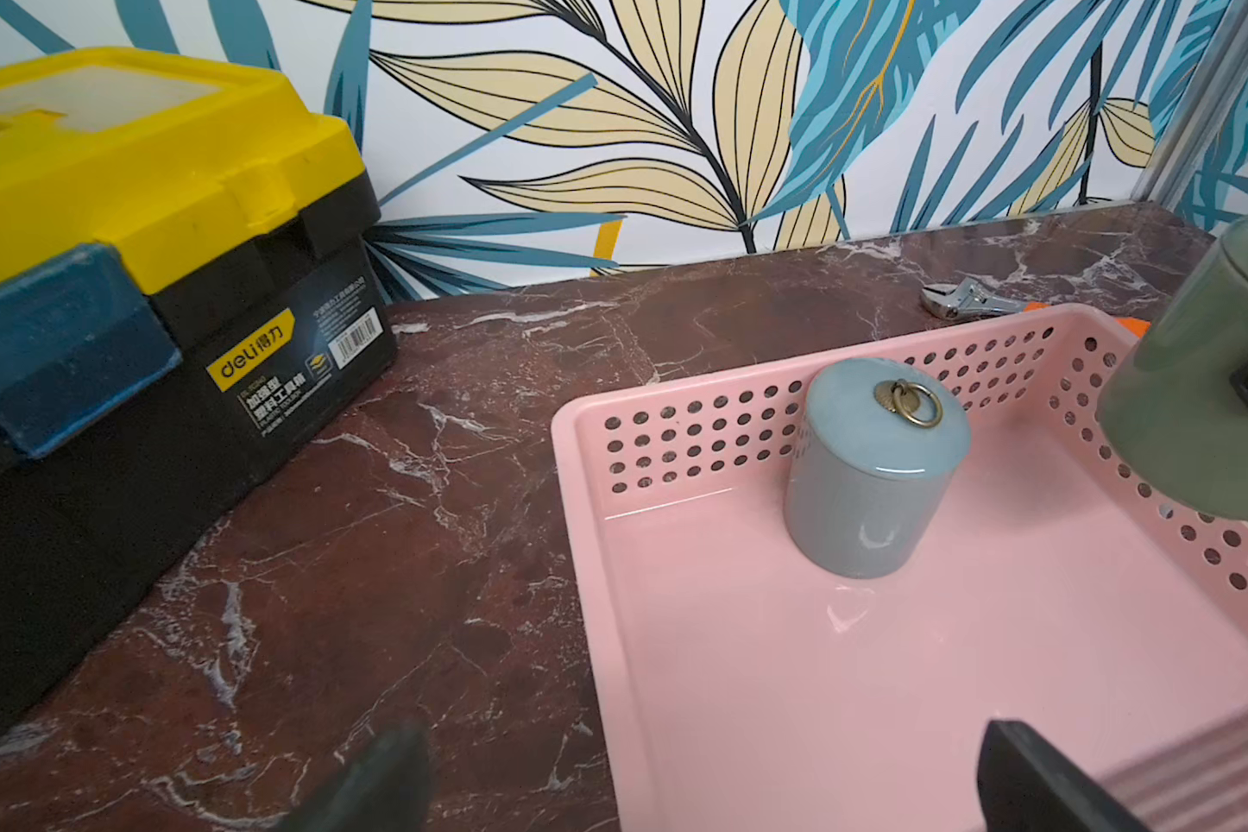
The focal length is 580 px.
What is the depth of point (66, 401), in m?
0.232
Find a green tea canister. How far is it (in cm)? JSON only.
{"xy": [1202, 441], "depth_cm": 22.2}
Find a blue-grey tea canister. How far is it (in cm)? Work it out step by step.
Location: (874, 477)
Opposite edges: (801, 431), (938, 505)
Apparent span = √((938 − 801)² + (505 − 431)²) = 156 px
Actual span ≈ 7.3 cm
Depth = focal length × actual span / apparent span = 580 × 7.3 / 156 = 27.1 cm
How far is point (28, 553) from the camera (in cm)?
24.1
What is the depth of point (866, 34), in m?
0.509
